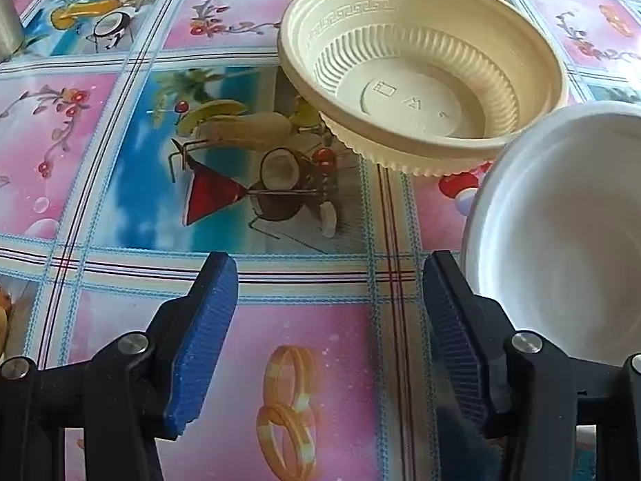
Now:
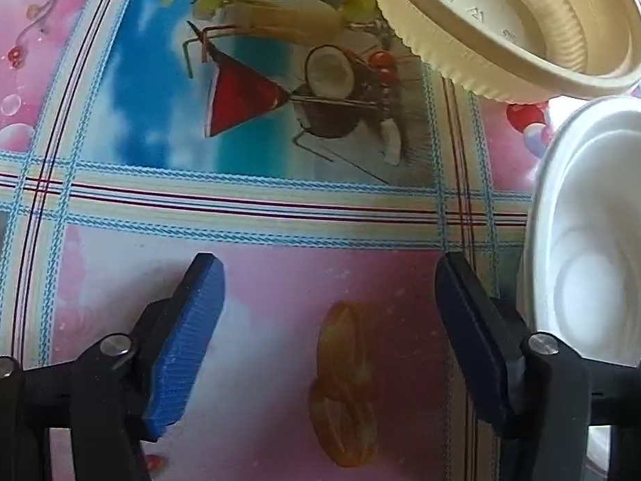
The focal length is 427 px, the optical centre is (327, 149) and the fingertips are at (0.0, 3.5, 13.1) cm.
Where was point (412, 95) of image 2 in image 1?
[348, 180]
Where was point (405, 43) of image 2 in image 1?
[340, 140]
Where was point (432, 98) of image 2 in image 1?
[366, 180]
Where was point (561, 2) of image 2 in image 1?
[497, 74]
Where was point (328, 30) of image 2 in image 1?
[279, 136]
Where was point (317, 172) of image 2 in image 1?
[266, 248]
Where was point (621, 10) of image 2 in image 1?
[542, 66]
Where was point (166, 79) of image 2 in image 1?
[155, 184]
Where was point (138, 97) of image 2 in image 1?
[134, 198]
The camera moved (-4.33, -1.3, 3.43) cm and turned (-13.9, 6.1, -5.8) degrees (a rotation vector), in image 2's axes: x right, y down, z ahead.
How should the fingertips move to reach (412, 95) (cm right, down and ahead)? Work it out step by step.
Same point in image 1: (348, 180)
Lens distortion: small
Corrected for the turn = (348, 180) rotated by (13.9, -6.1, 5.8) degrees = (304, 75)
Shift in x = 304 − 412 = -108 px
Pixels from centre = 304 − 327 = -23 px
Depth = (focal length × move right − pixels from centre × move ahead) / shift = (427 × (-4.33) − (-23) × 3.43) / (-108) = (-1848.91 − (-78.89)) / (-108) = -1770.02 / (-108) = 16.4 cm
Right of the camera = (x − centre x) × depth / focal length = (412 − 327) × 16.4 / 427 = 3.3 cm
Down from the camera = (y − centre y) × depth / focal length = (95 − 149) × 16.4 / 427 = -2.1 cm
Offset = (right, down, depth) − fingertips = (3.3, -2.1, 16.4) − (0.0, 3.5, 13.1) = (3.3, -5.6, 3.3) cm
Between the fingers? no
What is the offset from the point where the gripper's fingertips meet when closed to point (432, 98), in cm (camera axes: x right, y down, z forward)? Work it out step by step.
Same point in image 1: (366, 180)
Lens distortion: small
Corrected for the turn = (366, 180) rotated by (13.9, -6.1, 5.8) degrees = (322, 77)
Shift in x = 322 − 432 = -110 px
Pixels from centre = 322 − 327 = -5 px
Depth = (focal length × move right − pixels from centre × move ahead) / shift = (427 × (-4.33) − (-5) × 3.43) / (-110) = (-1848.91 − (-17.15)) / (-110) = -1831.76 / (-110) = 16.7 cm
Right of the camera ≈ 4.2 cm
Down from the camera ≈ -2.1 cm
Offset = (right, down, depth) − fingertips = (4.2, -2.1, 16.7) − (0.0, 3.5, 13.1) = (4.2, -5.6, 3.6) cm
Between the fingers? no
